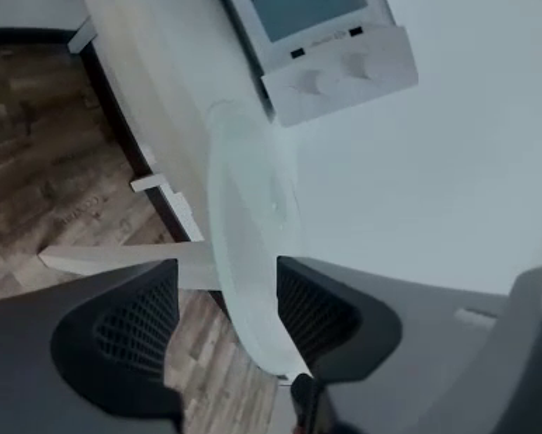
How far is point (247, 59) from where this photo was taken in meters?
0.301

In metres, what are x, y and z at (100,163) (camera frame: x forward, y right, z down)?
(0.692, -0.707, -0.188)

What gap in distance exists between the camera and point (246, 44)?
0.947 feet

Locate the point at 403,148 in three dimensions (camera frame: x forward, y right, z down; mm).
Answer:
(664, 467, -213)

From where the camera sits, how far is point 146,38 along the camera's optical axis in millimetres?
103

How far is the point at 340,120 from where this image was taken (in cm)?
63.3

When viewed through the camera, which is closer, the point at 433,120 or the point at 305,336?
the point at 305,336

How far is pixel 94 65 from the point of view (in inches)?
22.63

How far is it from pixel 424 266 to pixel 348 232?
1.579 feet

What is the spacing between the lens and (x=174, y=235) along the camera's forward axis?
1.080m

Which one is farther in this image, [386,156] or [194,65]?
[386,156]

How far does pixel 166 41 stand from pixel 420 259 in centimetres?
120.9

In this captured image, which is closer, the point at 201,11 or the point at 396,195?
the point at 201,11

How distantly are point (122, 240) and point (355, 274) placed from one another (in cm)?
96.5

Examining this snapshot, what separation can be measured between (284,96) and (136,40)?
24.1cm

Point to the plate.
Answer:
(247, 212)

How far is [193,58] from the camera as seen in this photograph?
15.0cm

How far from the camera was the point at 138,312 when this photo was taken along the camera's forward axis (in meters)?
0.072
